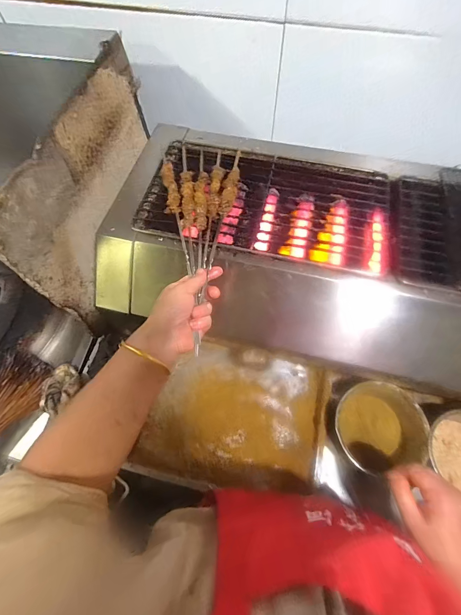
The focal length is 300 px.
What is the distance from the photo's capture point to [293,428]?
23.33 inches

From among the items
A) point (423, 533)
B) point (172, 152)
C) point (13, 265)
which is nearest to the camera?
point (423, 533)

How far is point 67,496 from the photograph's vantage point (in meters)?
0.257

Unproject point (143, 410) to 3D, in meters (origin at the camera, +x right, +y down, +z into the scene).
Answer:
(-0.099, 0.117, 0.348)

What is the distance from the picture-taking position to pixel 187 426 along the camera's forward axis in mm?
593

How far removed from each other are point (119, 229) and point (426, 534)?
592 mm

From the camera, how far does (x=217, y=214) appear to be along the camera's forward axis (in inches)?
19.26

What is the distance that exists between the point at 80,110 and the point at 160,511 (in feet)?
3.432

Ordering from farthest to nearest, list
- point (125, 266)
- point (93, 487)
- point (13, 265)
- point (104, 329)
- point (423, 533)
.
point (104, 329) > point (125, 266) > point (13, 265) > point (423, 533) > point (93, 487)

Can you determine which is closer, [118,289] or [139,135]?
[118,289]

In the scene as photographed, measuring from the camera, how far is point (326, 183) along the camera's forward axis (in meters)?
0.542

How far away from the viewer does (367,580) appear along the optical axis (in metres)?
0.247

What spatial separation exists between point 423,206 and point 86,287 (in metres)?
0.615

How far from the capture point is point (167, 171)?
0.504 meters

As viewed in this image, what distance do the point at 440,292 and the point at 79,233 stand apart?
0.591 m

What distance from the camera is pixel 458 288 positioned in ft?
1.422

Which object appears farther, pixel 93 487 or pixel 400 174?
pixel 400 174

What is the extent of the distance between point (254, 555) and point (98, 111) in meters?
0.671

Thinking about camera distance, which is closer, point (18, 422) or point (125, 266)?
point (125, 266)

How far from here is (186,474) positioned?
526mm

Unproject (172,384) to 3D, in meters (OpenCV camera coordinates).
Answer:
(-0.118, 0.157, 0.623)

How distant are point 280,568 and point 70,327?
0.674 m

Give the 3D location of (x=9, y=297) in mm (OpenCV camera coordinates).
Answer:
(-486, -22, 670)
